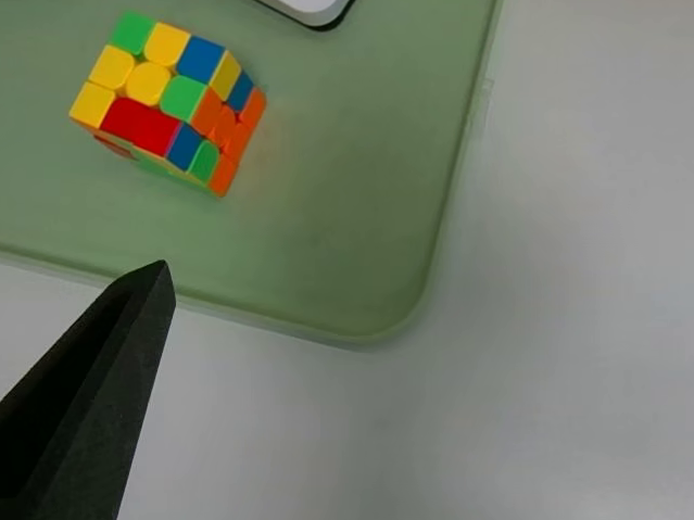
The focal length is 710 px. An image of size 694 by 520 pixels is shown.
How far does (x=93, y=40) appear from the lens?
0.40 meters

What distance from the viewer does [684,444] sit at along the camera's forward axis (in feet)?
0.93

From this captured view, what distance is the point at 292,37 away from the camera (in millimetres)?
367

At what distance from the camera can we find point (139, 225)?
364 mm

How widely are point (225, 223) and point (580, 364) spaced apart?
7.13 inches

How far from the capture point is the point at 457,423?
307mm

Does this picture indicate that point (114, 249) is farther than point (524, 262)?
Yes

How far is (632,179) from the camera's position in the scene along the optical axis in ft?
1.03

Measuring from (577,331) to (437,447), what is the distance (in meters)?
0.08

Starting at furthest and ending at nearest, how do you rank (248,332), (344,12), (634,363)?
(344,12) → (248,332) → (634,363)

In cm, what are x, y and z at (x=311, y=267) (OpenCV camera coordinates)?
(-1.7, 0.4, 33.8)

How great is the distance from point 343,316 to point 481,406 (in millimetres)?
76

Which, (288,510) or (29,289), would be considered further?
(29,289)

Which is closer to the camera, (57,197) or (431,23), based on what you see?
(431,23)

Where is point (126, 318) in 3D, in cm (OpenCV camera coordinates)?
(-3.2, 0.9, 10.4)

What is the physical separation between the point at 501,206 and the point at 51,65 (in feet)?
0.84

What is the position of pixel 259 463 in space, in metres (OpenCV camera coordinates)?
(-0.041, 0.095, 0.324)

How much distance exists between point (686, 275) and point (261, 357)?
19.6 centimetres

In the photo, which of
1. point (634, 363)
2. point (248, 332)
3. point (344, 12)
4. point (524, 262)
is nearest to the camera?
point (634, 363)

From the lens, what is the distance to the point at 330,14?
346 mm

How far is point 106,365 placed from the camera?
0.09 m

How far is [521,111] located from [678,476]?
0.579ft

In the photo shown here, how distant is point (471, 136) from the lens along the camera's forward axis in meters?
0.34
